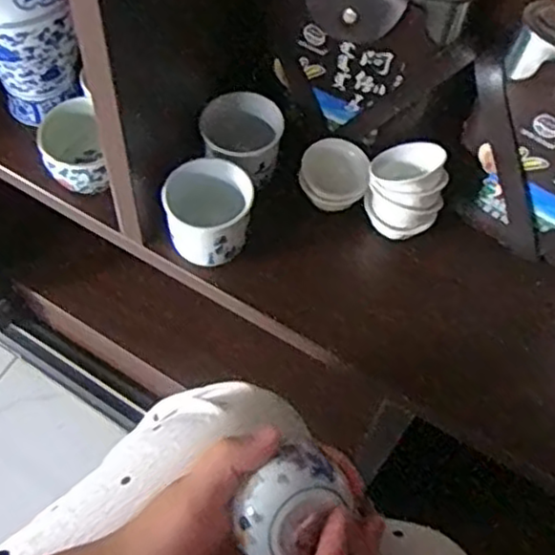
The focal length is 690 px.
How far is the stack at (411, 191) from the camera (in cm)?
53.6
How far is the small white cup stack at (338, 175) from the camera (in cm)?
55.6
